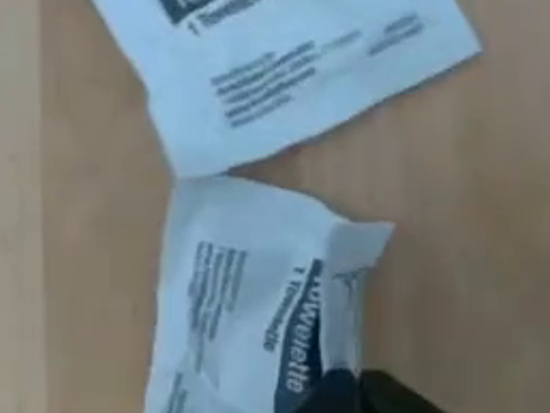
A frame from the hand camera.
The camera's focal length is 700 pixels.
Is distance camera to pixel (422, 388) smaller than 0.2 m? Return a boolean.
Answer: true
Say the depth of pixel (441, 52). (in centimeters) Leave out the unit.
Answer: 10.6
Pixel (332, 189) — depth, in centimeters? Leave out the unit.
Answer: 11.3
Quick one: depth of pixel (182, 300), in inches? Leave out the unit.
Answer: 4.6
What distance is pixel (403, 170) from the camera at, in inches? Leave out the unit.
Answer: 4.3
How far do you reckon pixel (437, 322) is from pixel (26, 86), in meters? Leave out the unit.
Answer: 0.082
